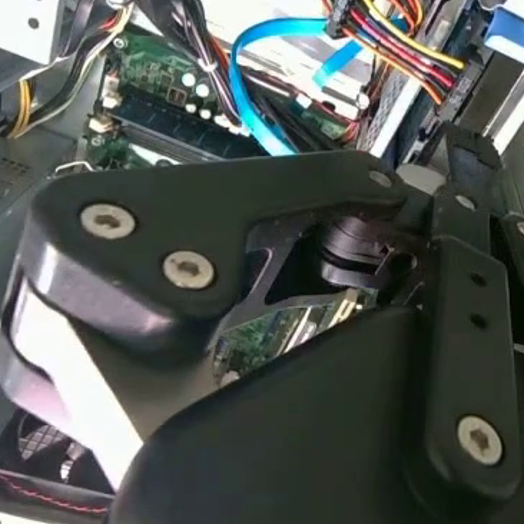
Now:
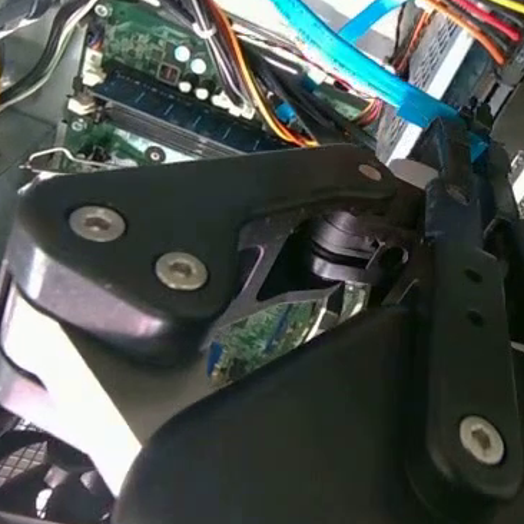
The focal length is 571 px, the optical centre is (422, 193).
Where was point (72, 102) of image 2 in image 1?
[92, 121]
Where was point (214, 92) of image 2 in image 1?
[216, 113]
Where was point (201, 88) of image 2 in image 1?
[204, 109]
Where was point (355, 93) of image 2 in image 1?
[340, 113]
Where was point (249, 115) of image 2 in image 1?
[246, 133]
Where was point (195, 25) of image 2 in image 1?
[200, 60]
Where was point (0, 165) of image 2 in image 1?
[31, 176]
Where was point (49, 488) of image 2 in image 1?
[70, 460]
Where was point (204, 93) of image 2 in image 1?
[207, 114]
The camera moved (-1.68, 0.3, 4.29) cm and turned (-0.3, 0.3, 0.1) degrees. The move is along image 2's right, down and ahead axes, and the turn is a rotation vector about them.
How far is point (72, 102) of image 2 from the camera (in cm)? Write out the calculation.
In image 1: (92, 121)
Lens distortion: small
With the camera's turn undone = (92, 121) rotated by (0.3, -0.3, -0.1) degrees = (88, 118)
Parallax in x = 88 - 72 = 16 px
Pixels from centre = 88 - 422 = -334 px
Depth = (focal length * move right - pixels from centre * move ahead) / parallax = (571 * (-1.68) - (-334) * 4.29) / 16 = (-959.28 - (-1432.86)) / 16 = 473.58 / 16 = 29.6 cm
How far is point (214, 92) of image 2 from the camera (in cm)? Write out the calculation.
In image 1: (216, 113)
Lens distortion: small
With the camera's turn undone = (216, 113) rotated by (0.3, -0.3, -0.1) degrees = (212, 110)
Parallax in y = 110 - 92 = 18 px
Pixels from centre = 110 - 193 = -83 px
Depth = (focal length * move down - pixels from centre * move ahead) / parallax = (571 * 0.3 - (-83) * 4.29) / 18 = (171.3 - (-356.07)) / 18 = 527.37 / 18 = 29.3 cm
